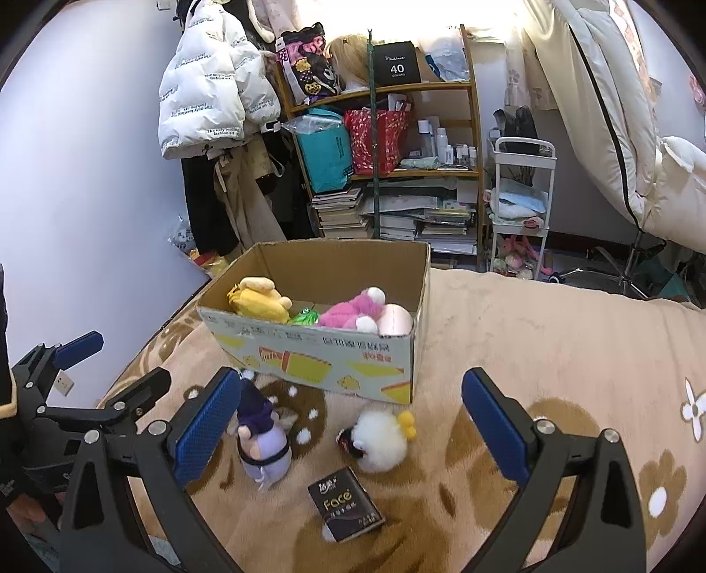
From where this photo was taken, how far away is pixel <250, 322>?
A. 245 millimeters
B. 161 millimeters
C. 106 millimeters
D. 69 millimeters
A.
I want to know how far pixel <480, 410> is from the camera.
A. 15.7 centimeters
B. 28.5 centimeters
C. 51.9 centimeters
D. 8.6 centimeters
D.
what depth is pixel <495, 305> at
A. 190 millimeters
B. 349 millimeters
B.
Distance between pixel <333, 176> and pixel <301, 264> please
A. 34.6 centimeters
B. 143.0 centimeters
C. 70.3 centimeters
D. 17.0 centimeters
C.
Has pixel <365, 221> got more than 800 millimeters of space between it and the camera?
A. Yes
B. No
A.
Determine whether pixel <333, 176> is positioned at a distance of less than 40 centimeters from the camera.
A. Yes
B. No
B.
